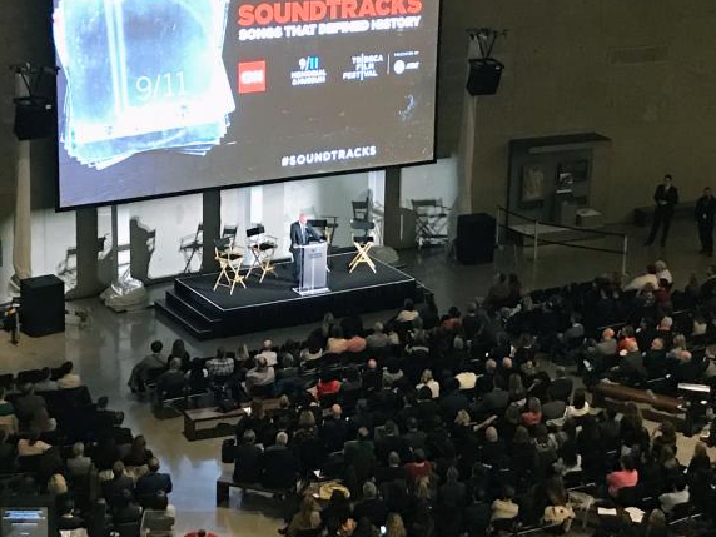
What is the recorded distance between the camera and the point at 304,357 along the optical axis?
2065cm

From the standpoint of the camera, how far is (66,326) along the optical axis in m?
23.0

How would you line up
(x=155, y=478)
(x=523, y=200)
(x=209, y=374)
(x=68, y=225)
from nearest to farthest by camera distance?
(x=155, y=478)
(x=209, y=374)
(x=68, y=225)
(x=523, y=200)

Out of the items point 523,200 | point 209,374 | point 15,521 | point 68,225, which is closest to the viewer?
point 15,521

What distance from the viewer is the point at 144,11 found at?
2250 centimetres

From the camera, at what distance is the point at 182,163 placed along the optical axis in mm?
23469

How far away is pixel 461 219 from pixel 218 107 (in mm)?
5016

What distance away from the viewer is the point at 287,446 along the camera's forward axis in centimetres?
1755

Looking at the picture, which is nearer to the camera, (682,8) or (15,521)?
(15,521)

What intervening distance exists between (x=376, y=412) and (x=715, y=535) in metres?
4.17

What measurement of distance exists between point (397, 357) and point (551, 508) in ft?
13.8

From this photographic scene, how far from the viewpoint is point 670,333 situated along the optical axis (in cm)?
2164

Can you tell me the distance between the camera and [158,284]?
2478 cm

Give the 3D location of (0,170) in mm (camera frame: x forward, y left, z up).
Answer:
(22743, 5146, 1405)

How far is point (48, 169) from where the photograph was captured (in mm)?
22987

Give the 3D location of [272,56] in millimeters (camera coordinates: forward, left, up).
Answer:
(23755, 1291, 3185)

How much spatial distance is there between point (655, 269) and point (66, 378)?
9.36 meters

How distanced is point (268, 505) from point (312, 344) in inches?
139

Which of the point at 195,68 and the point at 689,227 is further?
the point at 689,227

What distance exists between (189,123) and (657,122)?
390 inches

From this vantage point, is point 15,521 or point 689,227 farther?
point 689,227

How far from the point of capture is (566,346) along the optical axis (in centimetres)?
2184

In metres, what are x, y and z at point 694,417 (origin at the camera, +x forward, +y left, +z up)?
(19.81, -4.24, -1.88)
